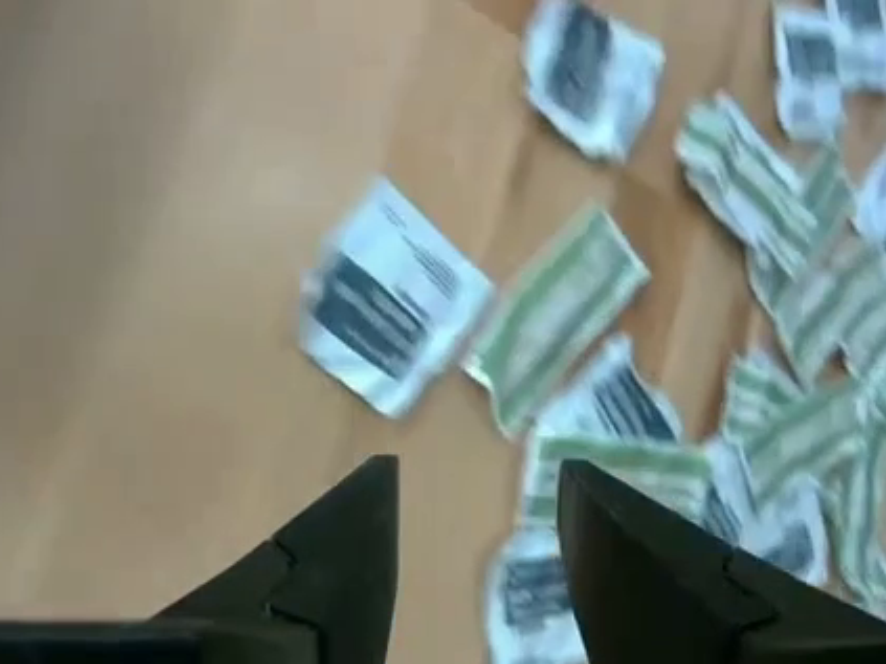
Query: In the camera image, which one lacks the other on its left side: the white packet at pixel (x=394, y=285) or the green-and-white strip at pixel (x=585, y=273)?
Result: The white packet
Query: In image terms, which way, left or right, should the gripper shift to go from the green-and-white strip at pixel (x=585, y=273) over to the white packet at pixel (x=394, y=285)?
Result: Left
